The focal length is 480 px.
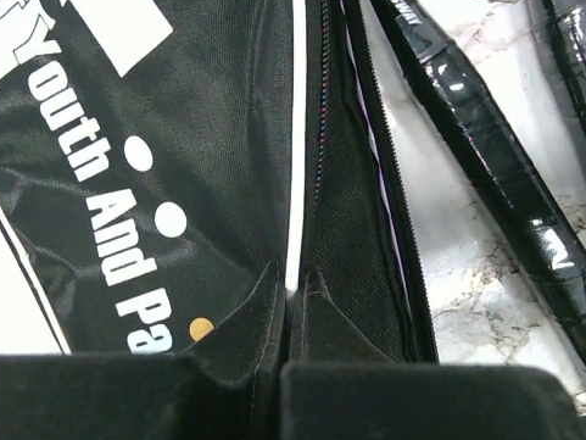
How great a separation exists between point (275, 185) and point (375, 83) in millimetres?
66

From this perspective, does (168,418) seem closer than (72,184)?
Yes

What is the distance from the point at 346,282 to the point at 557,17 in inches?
5.34

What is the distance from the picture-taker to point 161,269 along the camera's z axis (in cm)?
17.8

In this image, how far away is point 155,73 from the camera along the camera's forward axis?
0.179 metres

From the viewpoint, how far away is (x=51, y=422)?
0.032 metres

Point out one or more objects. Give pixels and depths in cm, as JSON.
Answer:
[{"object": "fabric", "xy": [167, 137], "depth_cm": 17.8}]

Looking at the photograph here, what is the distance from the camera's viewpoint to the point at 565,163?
0.206 metres

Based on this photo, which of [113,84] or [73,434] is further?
[113,84]

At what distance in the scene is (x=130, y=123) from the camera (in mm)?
181

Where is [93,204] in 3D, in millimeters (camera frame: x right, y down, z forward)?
(-76, -6, 184)

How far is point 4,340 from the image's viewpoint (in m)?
0.199

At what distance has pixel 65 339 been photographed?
188 millimetres

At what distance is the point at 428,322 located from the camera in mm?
185

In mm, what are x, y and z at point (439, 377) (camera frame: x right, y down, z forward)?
(10, 11, 33)

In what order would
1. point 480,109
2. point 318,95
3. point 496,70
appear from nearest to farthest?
point 318,95
point 480,109
point 496,70

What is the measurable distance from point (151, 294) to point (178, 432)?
147 mm

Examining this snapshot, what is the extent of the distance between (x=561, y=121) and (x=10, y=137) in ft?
0.754
